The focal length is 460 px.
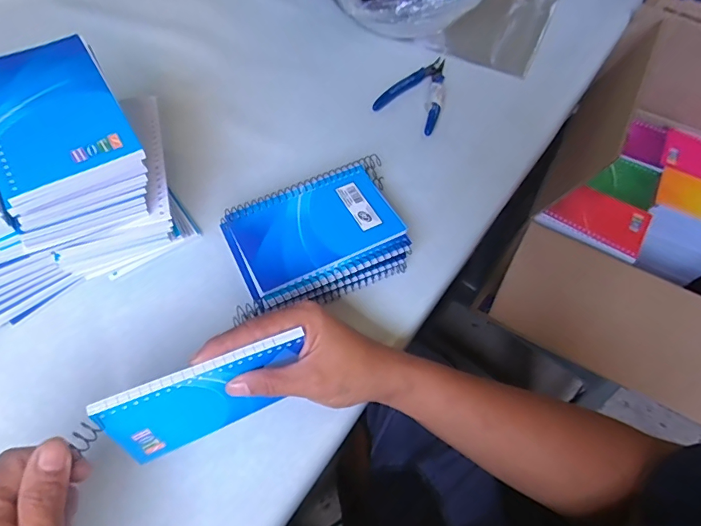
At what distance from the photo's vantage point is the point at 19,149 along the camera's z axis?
0.278 m

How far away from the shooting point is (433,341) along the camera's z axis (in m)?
0.982

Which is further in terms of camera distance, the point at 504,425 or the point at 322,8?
the point at 322,8

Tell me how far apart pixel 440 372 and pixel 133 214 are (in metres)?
0.246

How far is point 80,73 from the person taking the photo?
1.025 feet

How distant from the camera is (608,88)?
60.6 cm

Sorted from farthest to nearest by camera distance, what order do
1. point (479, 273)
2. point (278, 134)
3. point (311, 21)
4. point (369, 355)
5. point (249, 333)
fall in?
point (479, 273) > point (311, 21) > point (278, 134) > point (369, 355) > point (249, 333)

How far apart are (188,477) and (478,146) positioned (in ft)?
1.403

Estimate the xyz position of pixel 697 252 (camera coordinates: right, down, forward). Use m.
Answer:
(0.478, -0.014, 0.646)

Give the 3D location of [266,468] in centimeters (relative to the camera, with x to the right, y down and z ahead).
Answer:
(-5.9, 14.4, 31.6)

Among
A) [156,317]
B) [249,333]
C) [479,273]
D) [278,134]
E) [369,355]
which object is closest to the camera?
[249,333]

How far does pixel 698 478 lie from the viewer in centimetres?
28.1

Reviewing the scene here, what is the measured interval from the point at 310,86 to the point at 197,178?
0.173 meters

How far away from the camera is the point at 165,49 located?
1.753ft

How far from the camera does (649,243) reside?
672 millimetres

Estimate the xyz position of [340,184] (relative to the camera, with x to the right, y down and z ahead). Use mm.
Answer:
(-9, -70, 407)

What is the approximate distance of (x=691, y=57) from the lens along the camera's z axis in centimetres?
62.4

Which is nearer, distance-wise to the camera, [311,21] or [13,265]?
[13,265]

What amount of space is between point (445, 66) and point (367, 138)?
0.147m

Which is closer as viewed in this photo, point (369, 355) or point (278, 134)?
point (369, 355)

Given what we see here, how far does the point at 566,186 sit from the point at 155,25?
0.591 m

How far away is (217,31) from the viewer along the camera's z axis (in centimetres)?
55.4

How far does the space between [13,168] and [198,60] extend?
12.18 inches
